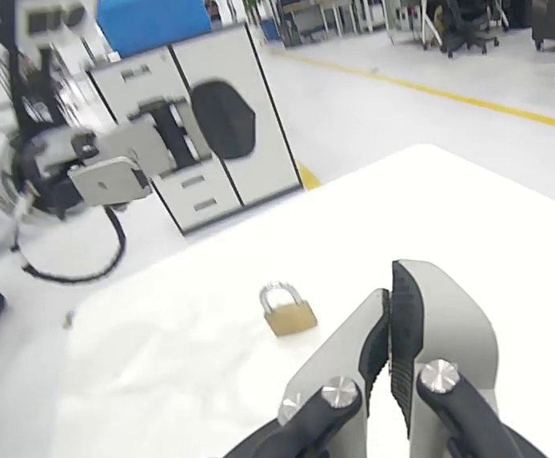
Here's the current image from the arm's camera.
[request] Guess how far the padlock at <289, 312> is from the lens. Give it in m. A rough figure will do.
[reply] 0.38 m.
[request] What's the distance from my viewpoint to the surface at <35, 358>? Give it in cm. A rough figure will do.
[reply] 192 cm.
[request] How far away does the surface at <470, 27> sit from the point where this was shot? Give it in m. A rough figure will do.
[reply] 4.11 m.
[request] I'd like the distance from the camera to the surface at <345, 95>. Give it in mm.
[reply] 3986 mm.
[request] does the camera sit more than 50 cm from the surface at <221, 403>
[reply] No.
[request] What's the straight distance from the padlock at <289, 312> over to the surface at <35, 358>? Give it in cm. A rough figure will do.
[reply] 198 cm.
